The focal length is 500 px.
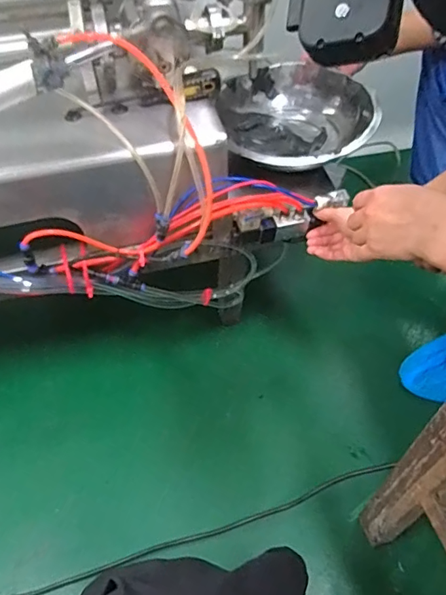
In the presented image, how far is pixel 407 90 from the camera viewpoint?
1.073 metres

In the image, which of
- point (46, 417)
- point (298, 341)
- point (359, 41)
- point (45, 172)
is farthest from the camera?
point (298, 341)

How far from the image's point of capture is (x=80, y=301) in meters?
0.985

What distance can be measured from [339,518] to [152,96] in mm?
660

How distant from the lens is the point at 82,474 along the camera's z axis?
823 millimetres

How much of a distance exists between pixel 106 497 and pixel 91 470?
0.176 feet

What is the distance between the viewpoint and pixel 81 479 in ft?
2.680

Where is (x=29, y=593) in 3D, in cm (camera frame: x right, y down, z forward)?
(-28.0, 42.9, 71.4)

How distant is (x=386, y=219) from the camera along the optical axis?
0.461m

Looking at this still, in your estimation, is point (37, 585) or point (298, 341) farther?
point (298, 341)

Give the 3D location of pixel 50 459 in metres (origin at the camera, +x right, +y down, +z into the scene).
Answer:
(-0.293, 0.275, 0.836)

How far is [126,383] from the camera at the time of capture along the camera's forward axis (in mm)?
914

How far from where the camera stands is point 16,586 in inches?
28.40

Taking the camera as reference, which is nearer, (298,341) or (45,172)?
(45,172)

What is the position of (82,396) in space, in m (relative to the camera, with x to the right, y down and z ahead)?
(-0.257, 0.181, 0.901)

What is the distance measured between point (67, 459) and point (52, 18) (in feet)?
2.282

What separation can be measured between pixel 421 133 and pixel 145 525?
88.1 centimetres

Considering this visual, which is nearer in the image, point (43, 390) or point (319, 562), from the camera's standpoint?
point (319, 562)

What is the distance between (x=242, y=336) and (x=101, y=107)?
492 millimetres

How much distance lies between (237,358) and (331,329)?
206mm

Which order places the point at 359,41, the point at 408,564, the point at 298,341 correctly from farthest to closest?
the point at 298,341
the point at 408,564
the point at 359,41

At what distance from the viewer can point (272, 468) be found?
806 mm

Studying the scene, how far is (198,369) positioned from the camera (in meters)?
0.921
